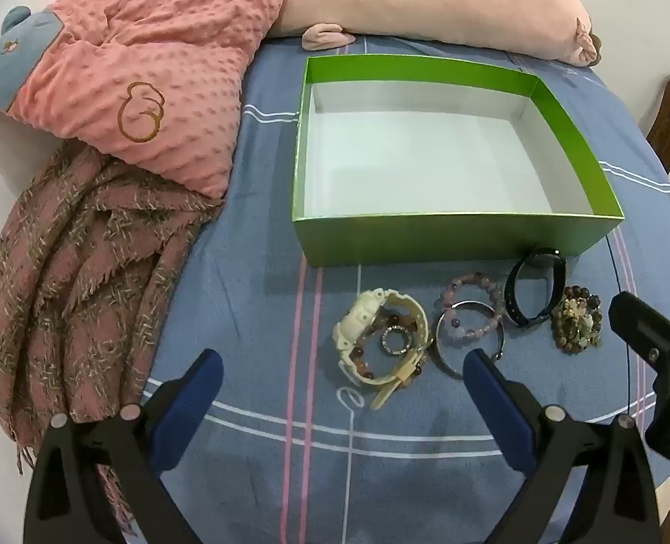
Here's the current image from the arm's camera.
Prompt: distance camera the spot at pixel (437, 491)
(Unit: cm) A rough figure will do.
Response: 16

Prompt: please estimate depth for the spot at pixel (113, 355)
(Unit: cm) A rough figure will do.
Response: 18

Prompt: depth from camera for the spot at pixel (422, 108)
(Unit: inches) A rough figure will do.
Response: 12

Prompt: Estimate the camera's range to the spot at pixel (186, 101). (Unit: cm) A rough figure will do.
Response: 21

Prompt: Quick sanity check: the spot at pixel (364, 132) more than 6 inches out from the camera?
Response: Yep.

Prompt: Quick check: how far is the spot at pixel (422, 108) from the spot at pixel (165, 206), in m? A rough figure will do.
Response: 0.29

